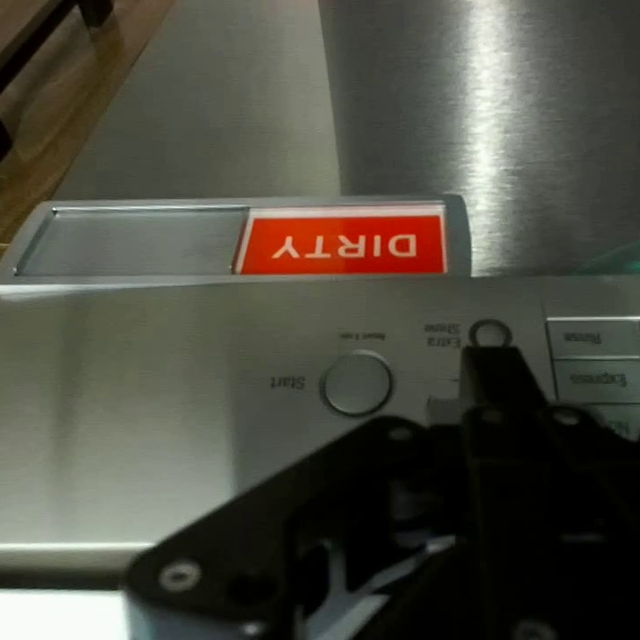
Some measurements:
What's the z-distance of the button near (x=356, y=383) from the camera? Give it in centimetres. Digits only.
19.9
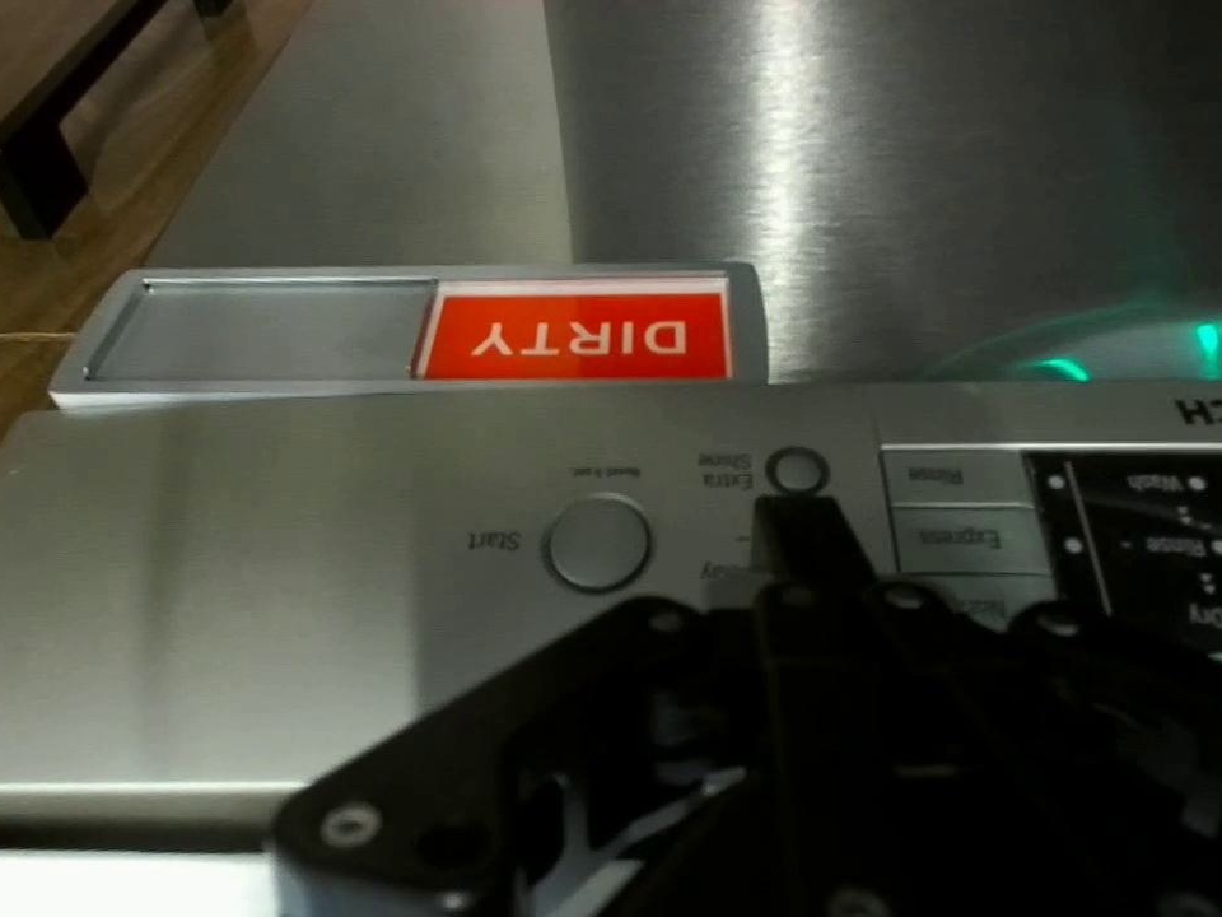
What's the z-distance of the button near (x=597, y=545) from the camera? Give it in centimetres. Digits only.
19.0
